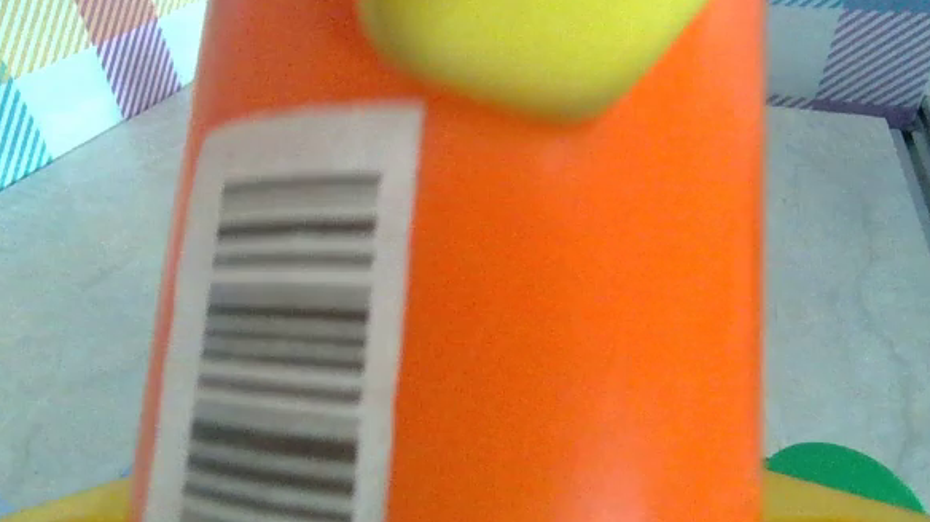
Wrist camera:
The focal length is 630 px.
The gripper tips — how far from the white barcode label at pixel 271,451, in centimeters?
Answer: About 5.1 cm.
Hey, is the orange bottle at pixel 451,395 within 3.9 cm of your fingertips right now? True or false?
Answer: False.
